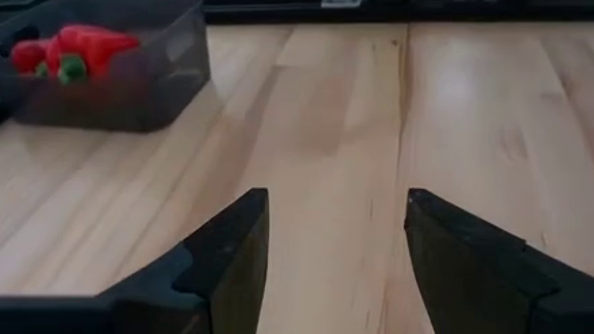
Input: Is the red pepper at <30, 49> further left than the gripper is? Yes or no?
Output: Yes.
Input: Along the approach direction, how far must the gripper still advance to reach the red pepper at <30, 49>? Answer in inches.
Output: 12.6 inches.
